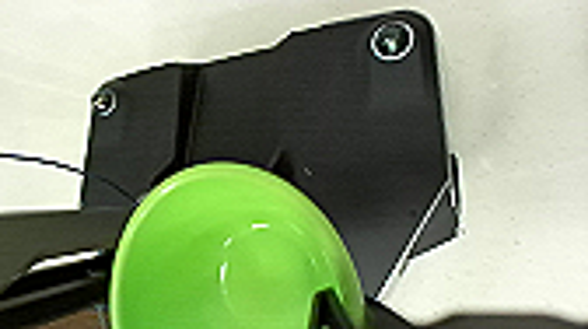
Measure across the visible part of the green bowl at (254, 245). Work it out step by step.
Actual span ≈ 11.1 cm
Edge pixels: (120, 245), (344, 245)
Apparent span = 344 − 120 = 224 px
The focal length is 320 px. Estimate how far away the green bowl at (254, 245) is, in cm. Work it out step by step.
Distance from the camera = focal length × actual span / apparent span = 320 × 11.1 / 224 = 15.9 cm
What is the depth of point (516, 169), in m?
0.61
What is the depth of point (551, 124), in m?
0.60
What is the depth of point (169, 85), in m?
0.57
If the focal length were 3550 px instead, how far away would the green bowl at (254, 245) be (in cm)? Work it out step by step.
Distance from the camera = focal length × actual span / apparent span = 3550 × 11.1 / 224 = 175.9 cm
